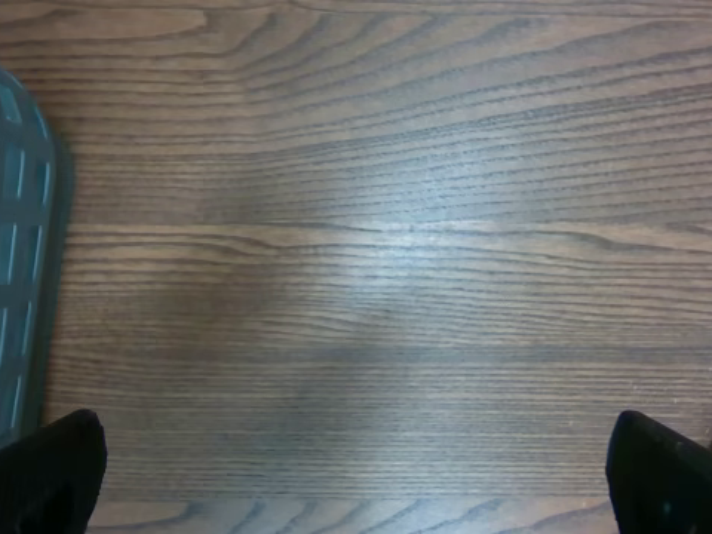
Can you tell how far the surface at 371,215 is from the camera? 281 millimeters
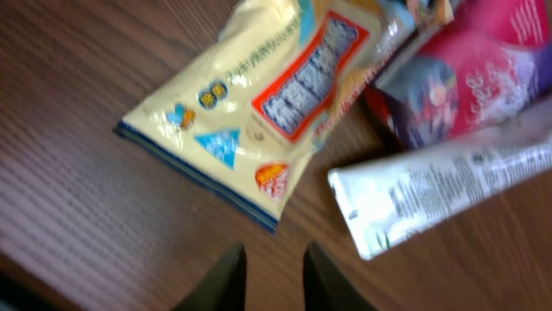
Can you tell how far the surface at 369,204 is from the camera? 209 millimeters
